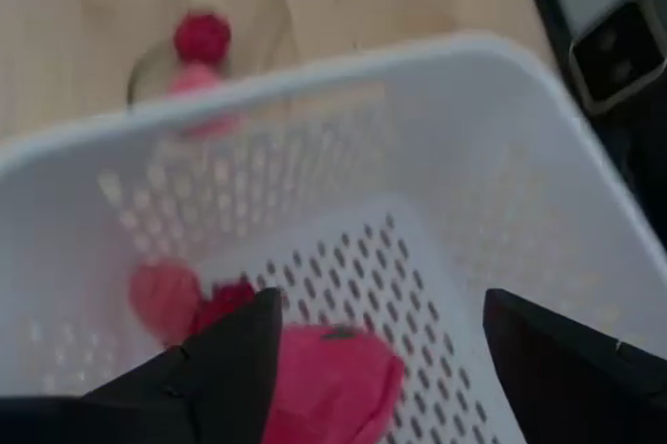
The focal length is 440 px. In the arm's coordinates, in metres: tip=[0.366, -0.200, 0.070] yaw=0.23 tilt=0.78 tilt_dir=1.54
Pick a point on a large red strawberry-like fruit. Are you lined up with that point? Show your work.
Large red strawberry-like fruit: pixel (320, 402)
Where the gripper would land if lowered vertically: (333, 348)
Gap right in the picture ≈ -0.004 m
Gap up in the picture ≈ -0.018 m
Picture right, in the arm's axes = (cos(yaw), sin(yaw)) = (cos(0.23), sin(0.23)) = (0.974, 0.228)
Picture up, in the arm's axes = (-sin(yaw), cos(yaw)) = (-0.228, 0.974)
Move = gap right * picture right + gap up * picture up = -0.004 * (0.974, 0.228) + (-0.018) * (-0.228, 0.974) = (0.000, -0.018) m
New position = tip + move = (0.366, -0.200) + (0.000, -0.018) = (0.366, -0.218) m
Length of the move = sqrt(0.000^2 + (-0.018)^2) = 0.018 m
Lined up (within 0.02 m)? 0.018 < 0.02, so yes
